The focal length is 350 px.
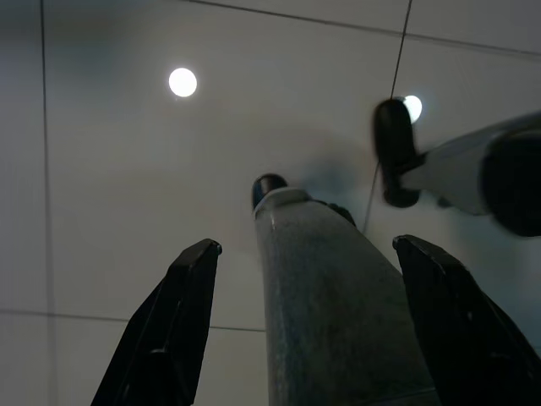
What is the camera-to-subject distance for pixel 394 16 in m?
0.54

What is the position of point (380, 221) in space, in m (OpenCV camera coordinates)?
(0.192, 0.034, 0.618)

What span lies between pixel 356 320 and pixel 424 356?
0.03 metres

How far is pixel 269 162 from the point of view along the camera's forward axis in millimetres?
569

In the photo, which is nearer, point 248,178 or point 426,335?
point 426,335

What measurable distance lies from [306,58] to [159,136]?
26.2 centimetres

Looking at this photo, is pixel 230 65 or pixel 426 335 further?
pixel 230 65

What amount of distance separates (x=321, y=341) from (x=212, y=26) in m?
0.52

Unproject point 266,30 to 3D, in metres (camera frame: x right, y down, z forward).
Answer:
(-0.010, -0.262, 0.525)

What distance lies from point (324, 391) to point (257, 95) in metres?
0.50

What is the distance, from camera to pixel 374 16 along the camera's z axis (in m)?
0.53

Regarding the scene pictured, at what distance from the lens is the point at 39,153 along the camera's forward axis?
0.54 meters

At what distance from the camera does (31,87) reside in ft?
1.68

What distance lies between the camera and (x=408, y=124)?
0.53m

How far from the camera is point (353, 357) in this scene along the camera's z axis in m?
0.10

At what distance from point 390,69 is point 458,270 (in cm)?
54.8

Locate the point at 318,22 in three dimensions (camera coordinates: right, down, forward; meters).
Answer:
(0.069, -0.278, 0.531)

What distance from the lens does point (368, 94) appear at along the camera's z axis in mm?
565

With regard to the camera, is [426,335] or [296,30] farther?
[296,30]

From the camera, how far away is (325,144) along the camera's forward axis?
1.888 ft

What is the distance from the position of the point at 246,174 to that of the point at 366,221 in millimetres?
229
